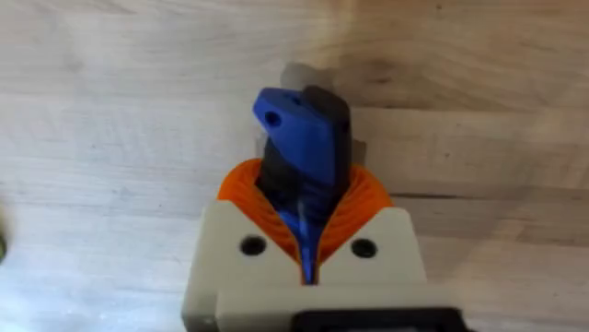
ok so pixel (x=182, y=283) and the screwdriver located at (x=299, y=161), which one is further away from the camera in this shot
pixel (x=182, y=283)
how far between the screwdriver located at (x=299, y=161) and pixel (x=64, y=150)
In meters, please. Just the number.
0.171
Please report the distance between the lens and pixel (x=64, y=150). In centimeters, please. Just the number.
23.1
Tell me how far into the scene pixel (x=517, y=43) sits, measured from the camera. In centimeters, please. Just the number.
16.8
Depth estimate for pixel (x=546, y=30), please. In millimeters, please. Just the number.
164
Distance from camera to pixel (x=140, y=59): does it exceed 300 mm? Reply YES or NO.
NO
